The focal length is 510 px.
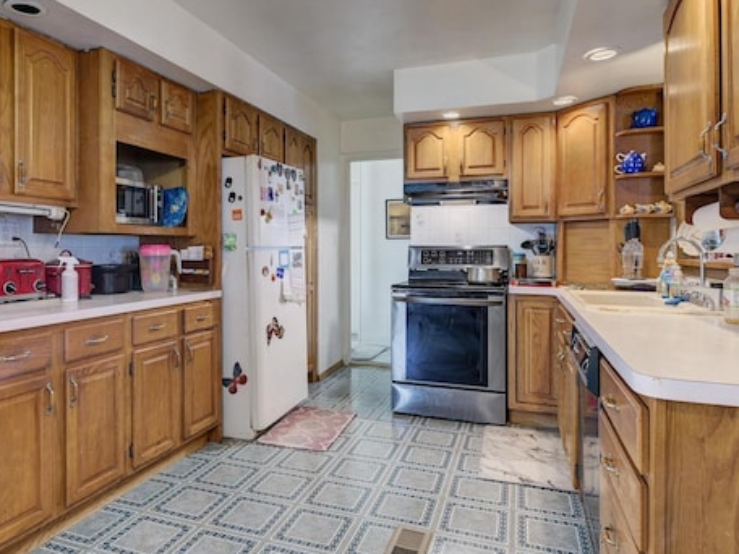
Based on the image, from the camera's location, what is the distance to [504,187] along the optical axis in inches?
151

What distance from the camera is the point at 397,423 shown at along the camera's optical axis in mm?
3470

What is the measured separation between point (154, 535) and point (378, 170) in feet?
15.1

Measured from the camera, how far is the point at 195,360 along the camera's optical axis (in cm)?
280

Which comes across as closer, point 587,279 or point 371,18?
point 371,18

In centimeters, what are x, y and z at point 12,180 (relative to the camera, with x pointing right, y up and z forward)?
(-156, 42, 208)

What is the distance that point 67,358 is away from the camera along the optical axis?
1.97 m

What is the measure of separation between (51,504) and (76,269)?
1.09 metres

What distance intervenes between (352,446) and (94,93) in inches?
94.0

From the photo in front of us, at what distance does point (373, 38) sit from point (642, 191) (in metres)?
2.05

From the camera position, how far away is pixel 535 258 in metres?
3.96

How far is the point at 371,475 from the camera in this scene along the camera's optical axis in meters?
2.66

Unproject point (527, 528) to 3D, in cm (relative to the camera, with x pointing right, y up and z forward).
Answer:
(65, -105, 219)

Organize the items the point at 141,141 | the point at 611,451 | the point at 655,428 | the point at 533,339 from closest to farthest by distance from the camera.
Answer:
the point at 655,428, the point at 611,451, the point at 141,141, the point at 533,339

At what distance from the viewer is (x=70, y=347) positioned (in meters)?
1.98

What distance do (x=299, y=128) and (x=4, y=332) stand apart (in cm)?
291

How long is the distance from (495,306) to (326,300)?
173 centimetres

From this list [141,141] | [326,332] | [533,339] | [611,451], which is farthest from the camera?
[326,332]

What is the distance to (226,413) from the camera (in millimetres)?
3096

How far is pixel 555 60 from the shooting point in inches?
126

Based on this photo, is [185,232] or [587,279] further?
[587,279]

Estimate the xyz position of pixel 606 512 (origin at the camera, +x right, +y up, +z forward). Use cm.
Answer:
(65, -66, 147)

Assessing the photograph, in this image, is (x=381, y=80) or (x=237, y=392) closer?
(x=237, y=392)
